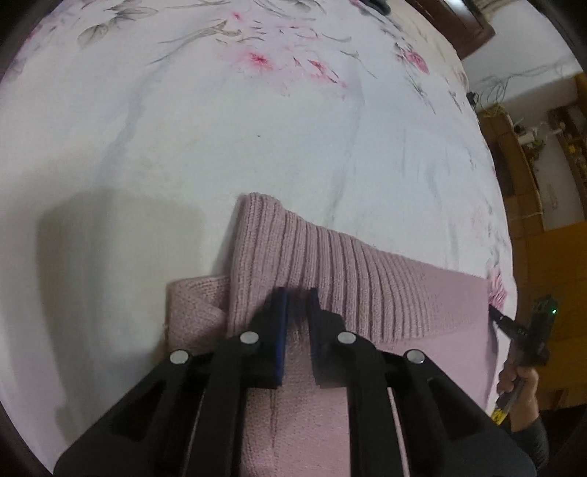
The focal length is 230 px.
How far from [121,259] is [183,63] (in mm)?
114

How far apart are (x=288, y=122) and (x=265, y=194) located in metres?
0.054

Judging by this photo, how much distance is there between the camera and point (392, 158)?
7.19 inches

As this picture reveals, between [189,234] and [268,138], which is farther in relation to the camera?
[268,138]

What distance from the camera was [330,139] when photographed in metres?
0.142

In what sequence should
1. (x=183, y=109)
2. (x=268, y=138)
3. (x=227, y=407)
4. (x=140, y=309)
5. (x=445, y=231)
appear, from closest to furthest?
(x=227, y=407)
(x=140, y=309)
(x=183, y=109)
(x=268, y=138)
(x=445, y=231)

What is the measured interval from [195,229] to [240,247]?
0.068 ft

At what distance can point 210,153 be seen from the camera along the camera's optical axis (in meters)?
0.095

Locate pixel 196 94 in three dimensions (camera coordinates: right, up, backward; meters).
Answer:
(-0.053, 0.078, -0.094)

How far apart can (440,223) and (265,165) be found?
0.205 meters

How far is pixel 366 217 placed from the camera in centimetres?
14.8

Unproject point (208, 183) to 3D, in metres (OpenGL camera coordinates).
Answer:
(-0.038, 0.025, -0.093)

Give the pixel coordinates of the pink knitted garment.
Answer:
(367, 289)

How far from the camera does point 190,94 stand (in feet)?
0.302

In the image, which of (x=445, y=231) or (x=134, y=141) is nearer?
(x=134, y=141)

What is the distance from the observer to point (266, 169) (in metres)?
0.111

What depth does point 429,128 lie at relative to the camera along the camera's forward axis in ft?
0.849

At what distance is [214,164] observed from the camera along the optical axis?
0.314 ft
